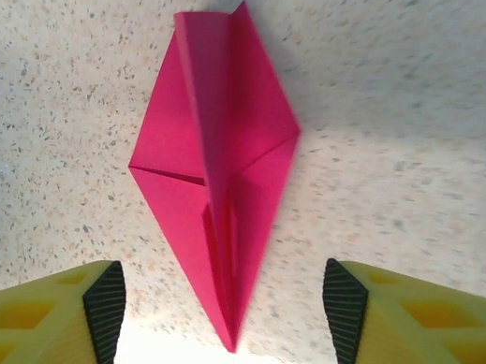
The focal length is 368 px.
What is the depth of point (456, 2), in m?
0.209
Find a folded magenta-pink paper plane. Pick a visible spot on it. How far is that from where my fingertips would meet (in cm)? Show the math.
Where the fingertips would meet: at (225, 279), depth ~ 9.3 cm
Folded magenta-pink paper plane: at (218, 149), depth ~ 20.2 cm
Ahead = object depth - fingertip depth = 20.2 - 9.3 = 10.9 cm
Right of the fingertips ~ -0.2 cm
Down from the fingertips ~ -3.1 cm
Straight-line distance = sqrt(ahead**2 + right**2 + down**2) = sqrt(10.9**2 + (-0.2)**2 + (-3.1)**2) = 11.3 cm
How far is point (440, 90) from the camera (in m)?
0.207
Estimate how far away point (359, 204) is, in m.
0.209
